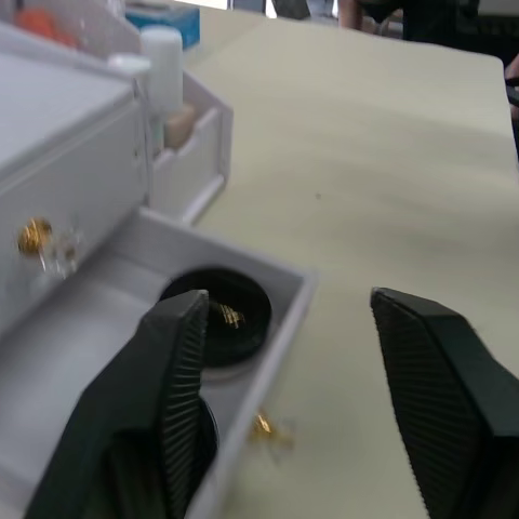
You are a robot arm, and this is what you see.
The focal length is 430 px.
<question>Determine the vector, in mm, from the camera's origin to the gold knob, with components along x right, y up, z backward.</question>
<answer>(-73, 8, -148)</answer>
